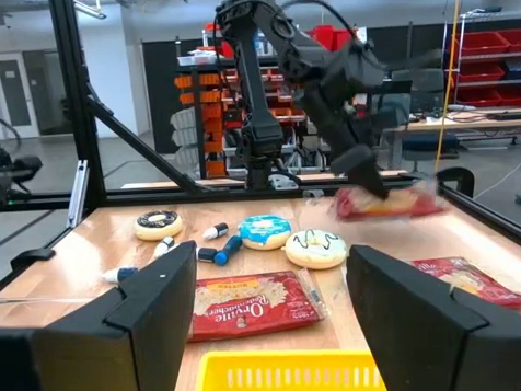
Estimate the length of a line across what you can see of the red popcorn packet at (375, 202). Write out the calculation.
Physical span ~ 15.9 cm
Edge pixels: (333, 206), (438, 197)
Span in pixels = sqrt((438 - 333)**2 + (206 - 197)**2) = 105 px
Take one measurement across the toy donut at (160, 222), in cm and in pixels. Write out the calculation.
Physical span ~ 7.9 cm
Edge pixels: (135, 225), (182, 225)
Span in pixels = 182 - 135 = 47 px
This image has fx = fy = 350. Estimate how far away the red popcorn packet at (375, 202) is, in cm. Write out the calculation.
Distance = focal length * physical span / span in pixels = 350 * 15.9 / 105 = 53.0 cm
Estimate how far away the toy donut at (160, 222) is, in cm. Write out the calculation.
Distance = focal length * physical span / span in pixels = 350 * 7.9 / 47 = 58.8 cm
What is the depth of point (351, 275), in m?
0.10
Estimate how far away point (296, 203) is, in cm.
73.3
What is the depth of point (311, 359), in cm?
25.5
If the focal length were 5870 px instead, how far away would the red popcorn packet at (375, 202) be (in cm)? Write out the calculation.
Distance = focal length * physical span / span in pixels = 5870 * 15.9 / 105 = 888.9 cm
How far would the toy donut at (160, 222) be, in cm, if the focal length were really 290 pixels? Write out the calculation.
Distance = focal length * physical span / span in pixels = 290 * 7.9 / 47 = 48.7 cm
